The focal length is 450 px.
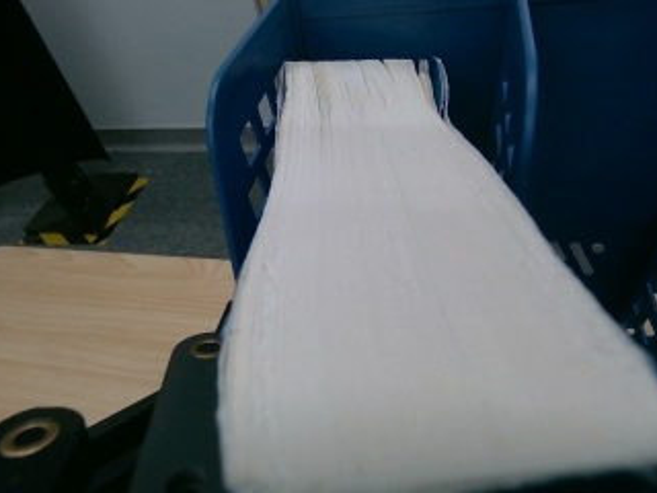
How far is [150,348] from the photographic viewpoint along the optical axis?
39.9 cm

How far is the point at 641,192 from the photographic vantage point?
0.665 feet

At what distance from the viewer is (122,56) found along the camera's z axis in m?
1.44

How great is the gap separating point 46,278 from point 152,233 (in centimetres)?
94.6

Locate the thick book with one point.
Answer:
[426, 268]

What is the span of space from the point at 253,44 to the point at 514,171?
9.5 centimetres

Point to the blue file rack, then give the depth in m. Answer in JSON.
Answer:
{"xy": [321, 42], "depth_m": 0.182}

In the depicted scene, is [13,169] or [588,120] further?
[13,169]

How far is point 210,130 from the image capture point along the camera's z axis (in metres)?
0.12

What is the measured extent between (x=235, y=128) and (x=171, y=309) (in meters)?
0.33

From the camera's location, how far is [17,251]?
515 mm

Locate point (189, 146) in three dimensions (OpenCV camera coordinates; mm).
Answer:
(-518, -373, 1663)

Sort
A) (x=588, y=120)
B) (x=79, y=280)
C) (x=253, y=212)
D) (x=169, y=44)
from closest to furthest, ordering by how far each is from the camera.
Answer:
(x=253, y=212)
(x=588, y=120)
(x=79, y=280)
(x=169, y=44)

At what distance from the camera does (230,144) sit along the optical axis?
13.4cm

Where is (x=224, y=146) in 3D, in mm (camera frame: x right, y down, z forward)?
(-30, -29, 131)

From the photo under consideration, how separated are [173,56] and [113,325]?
1.23 m

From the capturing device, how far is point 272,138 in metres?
0.17

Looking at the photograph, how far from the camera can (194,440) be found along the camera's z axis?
55 millimetres

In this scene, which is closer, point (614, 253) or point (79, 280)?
point (614, 253)
